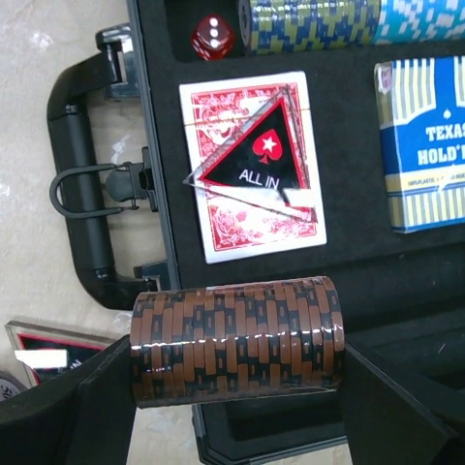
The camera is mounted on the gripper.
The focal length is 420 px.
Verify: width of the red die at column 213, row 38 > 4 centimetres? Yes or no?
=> no
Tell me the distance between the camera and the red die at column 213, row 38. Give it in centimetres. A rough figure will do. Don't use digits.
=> twenty-two centimetres
